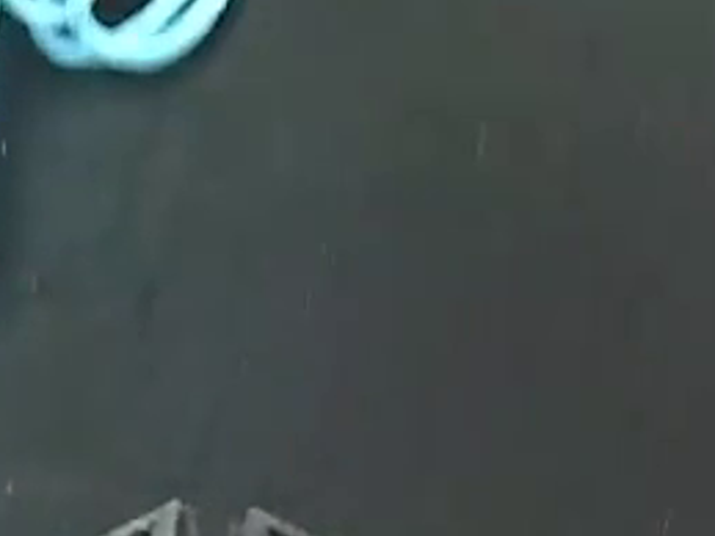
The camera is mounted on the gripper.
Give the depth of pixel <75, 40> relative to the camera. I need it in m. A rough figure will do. Approximately 0.30 meters.
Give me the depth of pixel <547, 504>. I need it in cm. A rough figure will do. Approximately 25 centimeters.
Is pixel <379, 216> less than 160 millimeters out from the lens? No.
